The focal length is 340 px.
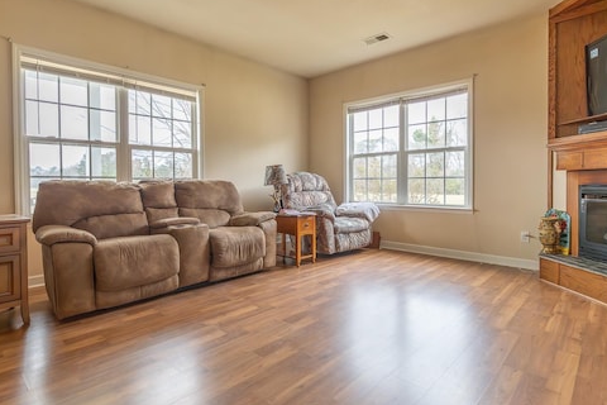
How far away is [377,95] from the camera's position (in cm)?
479

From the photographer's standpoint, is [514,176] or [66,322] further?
[514,176]

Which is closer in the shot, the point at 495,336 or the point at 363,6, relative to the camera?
the point at 495,336

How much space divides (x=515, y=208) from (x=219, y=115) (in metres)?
3.62

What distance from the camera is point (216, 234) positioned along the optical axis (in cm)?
322

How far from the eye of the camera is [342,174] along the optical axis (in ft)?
17.3

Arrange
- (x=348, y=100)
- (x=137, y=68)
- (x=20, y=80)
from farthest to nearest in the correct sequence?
(x=348, y=100)
(x=137, y=68)
(x=20, y=80)

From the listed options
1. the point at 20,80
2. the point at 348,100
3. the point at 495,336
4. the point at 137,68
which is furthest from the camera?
the point at 348,100

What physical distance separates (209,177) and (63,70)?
1814 millimetres

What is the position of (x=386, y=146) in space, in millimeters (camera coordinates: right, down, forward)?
(1170, -802, 4854)

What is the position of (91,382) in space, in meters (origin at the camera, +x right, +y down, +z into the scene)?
(-0.99, 0.84, 1.62)

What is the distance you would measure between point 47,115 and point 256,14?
220cm

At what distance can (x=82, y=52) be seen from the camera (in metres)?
3.22

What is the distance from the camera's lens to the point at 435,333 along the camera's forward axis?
7.02ft

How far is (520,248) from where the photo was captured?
3764mm

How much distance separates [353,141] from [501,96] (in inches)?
80.2

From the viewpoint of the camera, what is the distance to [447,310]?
2.51 metres

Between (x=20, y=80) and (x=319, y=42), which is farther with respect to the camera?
(x=319, y=42)

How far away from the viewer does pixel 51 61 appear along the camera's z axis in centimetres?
306

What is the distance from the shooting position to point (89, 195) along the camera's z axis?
297 centimetres

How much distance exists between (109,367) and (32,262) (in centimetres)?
194

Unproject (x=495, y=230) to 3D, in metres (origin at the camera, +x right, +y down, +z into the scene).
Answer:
(2.16, 0.32, 3.93)

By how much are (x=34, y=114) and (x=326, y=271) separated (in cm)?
312
